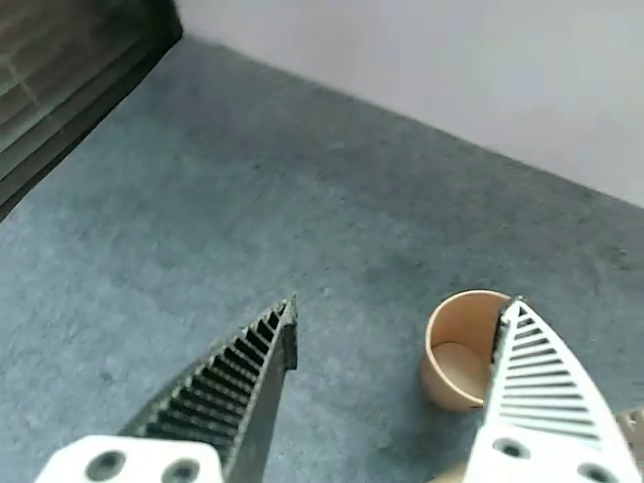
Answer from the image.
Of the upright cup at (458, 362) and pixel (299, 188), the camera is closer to the upright cup at (458, 362).
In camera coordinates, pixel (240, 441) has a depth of 0.084 meters.
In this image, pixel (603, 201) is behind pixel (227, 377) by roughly 0.323 meters.
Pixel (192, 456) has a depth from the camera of 0.074 meters.
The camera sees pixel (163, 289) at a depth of 0.393 meters.
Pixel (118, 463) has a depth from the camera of 0.075 meters.
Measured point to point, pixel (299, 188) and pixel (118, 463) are 0.374 meters apart.
